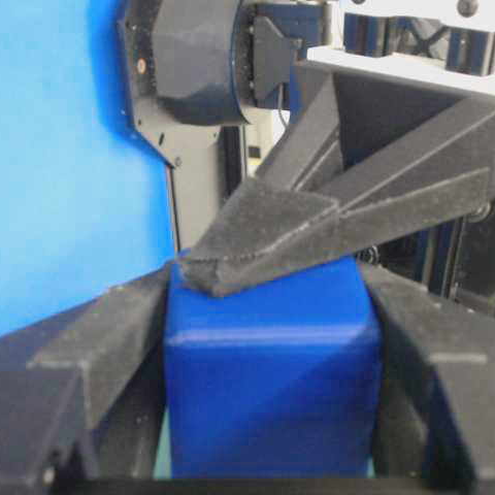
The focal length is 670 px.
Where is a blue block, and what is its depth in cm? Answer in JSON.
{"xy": [274, 363], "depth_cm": 11.2}
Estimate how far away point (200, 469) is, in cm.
11.8
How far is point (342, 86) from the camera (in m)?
0.18
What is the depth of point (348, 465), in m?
0.12
